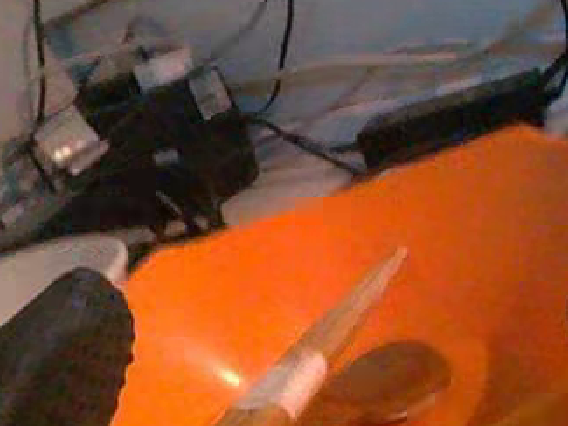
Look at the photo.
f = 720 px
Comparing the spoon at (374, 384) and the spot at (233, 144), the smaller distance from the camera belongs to the spoon at (374, 384).
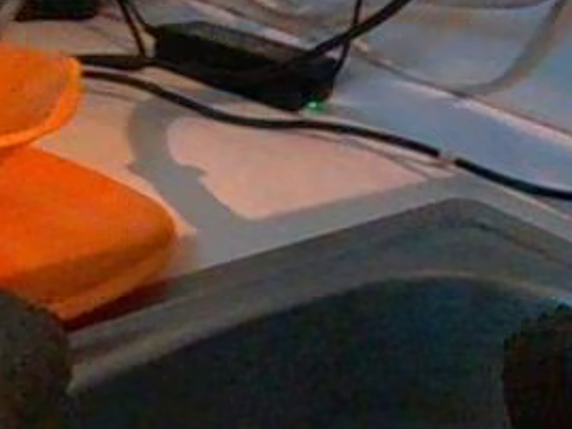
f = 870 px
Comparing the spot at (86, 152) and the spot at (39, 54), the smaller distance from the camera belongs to the spot at (39, 54).
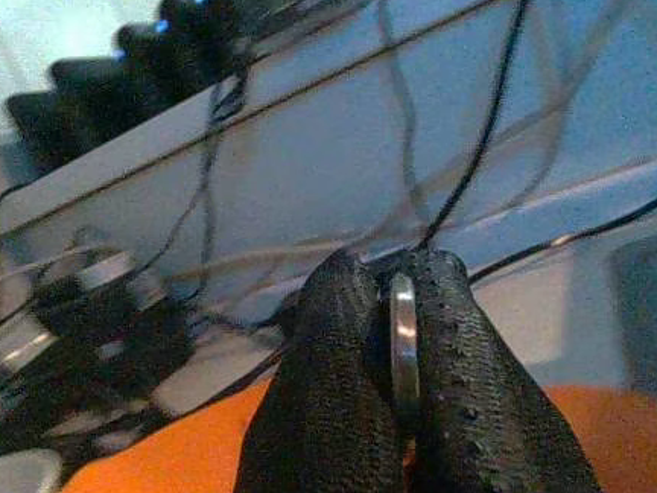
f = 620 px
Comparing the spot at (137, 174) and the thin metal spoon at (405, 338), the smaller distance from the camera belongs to the thin metal spoon at (405, 338).
